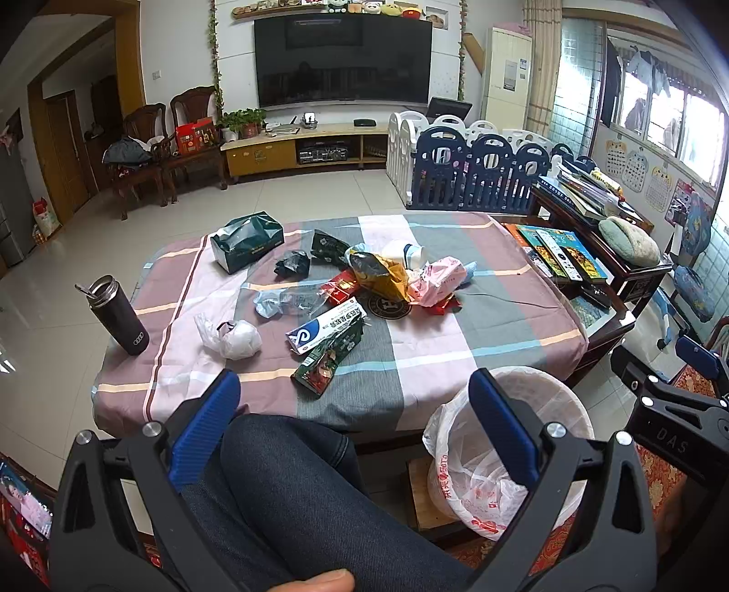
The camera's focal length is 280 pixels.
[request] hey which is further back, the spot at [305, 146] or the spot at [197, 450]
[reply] The spot at [305, 146].
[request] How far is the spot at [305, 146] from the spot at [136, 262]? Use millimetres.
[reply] 1657mm.
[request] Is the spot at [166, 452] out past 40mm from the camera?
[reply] Yes.
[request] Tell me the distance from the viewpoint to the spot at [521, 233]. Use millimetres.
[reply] 690mm.
